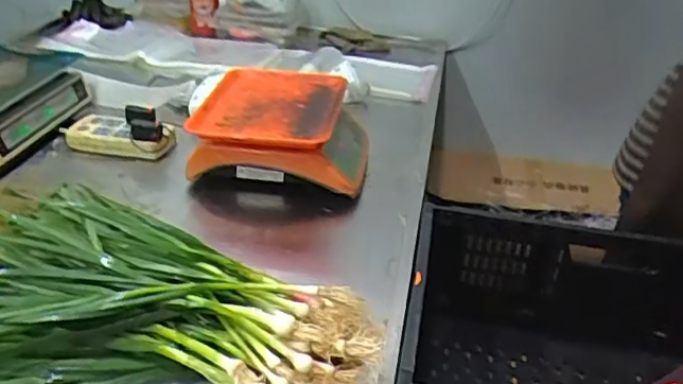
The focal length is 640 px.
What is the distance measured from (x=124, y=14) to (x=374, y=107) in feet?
2.42

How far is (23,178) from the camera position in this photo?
3.416ft

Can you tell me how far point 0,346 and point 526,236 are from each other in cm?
72.1

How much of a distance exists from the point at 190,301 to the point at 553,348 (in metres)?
0.62

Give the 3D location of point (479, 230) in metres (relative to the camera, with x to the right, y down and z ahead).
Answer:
(0.215, 0.060, 0.995)

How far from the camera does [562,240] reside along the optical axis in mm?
987

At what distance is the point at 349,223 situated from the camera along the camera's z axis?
1.05 m

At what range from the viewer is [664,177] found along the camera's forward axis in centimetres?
105.3

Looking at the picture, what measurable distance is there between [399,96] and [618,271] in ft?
1.95

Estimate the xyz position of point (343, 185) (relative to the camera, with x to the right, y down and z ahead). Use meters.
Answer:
(0.003, -0.011, 1.019)

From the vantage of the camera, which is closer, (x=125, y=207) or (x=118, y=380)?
(x=118, y=380)

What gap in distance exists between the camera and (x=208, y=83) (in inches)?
49.21

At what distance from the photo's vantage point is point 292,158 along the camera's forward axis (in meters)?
1.00

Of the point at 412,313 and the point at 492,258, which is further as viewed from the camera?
the point at 492,258

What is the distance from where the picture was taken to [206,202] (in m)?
1.05

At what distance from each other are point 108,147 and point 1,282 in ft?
1.48

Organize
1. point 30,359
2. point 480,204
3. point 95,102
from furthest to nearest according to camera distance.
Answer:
point 480,204 > point 95,102 > point 30,359

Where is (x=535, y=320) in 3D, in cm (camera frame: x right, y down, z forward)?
(32.0, 21.3, 106.0)

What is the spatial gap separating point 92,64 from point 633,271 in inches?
45.25

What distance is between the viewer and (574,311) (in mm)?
1047

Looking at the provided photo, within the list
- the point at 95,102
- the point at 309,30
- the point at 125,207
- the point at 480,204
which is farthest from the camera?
the point at 480,204

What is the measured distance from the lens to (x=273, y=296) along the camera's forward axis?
0.75 m

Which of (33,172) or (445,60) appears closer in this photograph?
(33,172)
